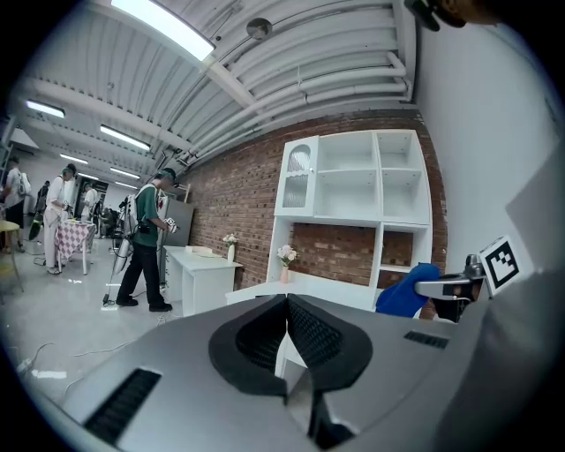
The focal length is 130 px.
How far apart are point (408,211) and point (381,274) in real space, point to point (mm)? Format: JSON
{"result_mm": 500}
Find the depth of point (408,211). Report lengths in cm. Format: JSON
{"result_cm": 73.8}
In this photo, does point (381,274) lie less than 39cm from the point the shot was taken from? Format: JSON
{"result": false}
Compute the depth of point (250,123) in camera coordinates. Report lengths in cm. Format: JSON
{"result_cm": 145.6}
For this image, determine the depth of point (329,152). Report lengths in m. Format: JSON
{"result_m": 1.017}
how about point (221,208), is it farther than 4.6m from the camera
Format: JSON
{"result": false}
